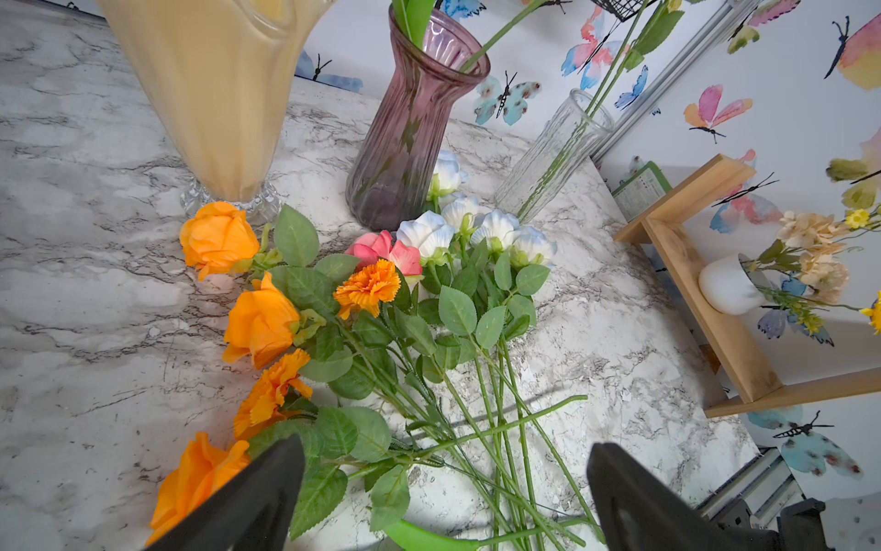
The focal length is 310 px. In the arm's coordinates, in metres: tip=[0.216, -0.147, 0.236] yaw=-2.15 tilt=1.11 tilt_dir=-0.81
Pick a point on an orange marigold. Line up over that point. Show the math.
Orange marigold: at (371, 288)
Where the gripper would land: (340, 484)
Error right in the image ≈ -0.005 m, ignoring height (the point only appears right of the landing spot because of the viewpoint)
Error up in the image ≈ 0.140 m
Image right, in the arm's axes = (cos(yaw), sin(yaw)) = (cos(-2.15), sin(-2.15)) = (-0.547, -0.837)
Image up, in the arm's axes = (-sin(yaw), cos(yaw)) = (0.837, -0.547)
Move = error right × image right + error up × image up = -0.005 × (-0.547, -0.837) + 0.140 × (0.837, -0.547) = (0.120, -0.072) m
New position = tip + move = (0.216, -0.147) + (0.120, -0.072) = (0.336, -0.219) m
Distance to move = √(0.120² + (-0.072)²) = 0.140 m
Lined up before moving (within 0.02 m)? 0.140 ≥ 0.02, so no
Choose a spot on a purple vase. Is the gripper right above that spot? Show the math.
Purple vase: at (390, 177)
Where the gripper would land: (340, 484)
Error right in the image ≈ -0.004 m
Error up in the image ≈ 0.275 m
Image right, in the arm's axes = (cos(yaw), sin(yaw)) = (cos(-2.15), sin(-2.15)) = (-0.547, -0.837)
Image up, in the arm's axes = (-sin(yaw), cos(yaw)) = (0.837, -0.547)
Move = error right × image right + error up × image up = -0.004 × (-0.547, -0.837) + 0.275 × (0.837, -0.547) = (0.232, -0.147) m
New position = tip + move = (0.216, -0.147) + (0.232, -0.147) = (0.448, -0.294) m
Distance to move = √(0.232² + (-0.147)²) = 0.275 m
Lined up (within 0.02 m)? 0.275 ≥ 0.02, so no
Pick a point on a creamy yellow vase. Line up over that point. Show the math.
Creamy yellow vase: at (212, 54)
Where the gripper would land: (340, 484)
Error right in the image ≈ -0.135 m
Error up in the image ≈ 0.194 m
Image right, in the arm's axes = (cos(yaw), sin(yaw)) = (cos(-2.15), sin(-2.15)) = (-0.547, -0.837)
Image up, in the arm's axes = (-sin(yaw), cos(yaw)) = (0.837, -0.547)
Move = error right × image right + error up × image up = -0.135 × (-0.547, -0.837) + 0.194 × (0.837, -0.547) = (0.236, 0.007) m
New position = tip + move = (0.216, -0.147) + (0.236, 0.007) = (0.452, -0.140) m
Distance to move = √(0.236² + 0.007²) = 0.236 m
Lined up before moving (within 0.02 m)? 0.236 ≥ 0.02, so no
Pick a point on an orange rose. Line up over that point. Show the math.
Orange rose: at (218, 239)
Where the gripper would land: (340, 484)
Error right in the image ≈ -0.140 m
Error up in the image ≈ 0.174 m
Image right, in the arm's axes = (cos(yaw), sin(yaw)) = (cos(-2.15), sin(-2.15)) = (-0.547, -0.837)
Image up, in the arm's axes = (-sin(yaw), cos(yaw)) = (0.837, -0.547)
Move = error right × image right + error up × image up = -0.140 × (-0.547, -0.837) + 0.174 × (0.837, -0.547) = (0.222, 0.022) m
New position = tip + move = (0.216, -0.147) + (0.222, 0.022) = (0.438, -0.125) m
Distance to move = √(0.222² + 0.022²) = 0.223 m
Lined up before moving (within 0.02 m)? 0.223 ≥ 0.02, so no
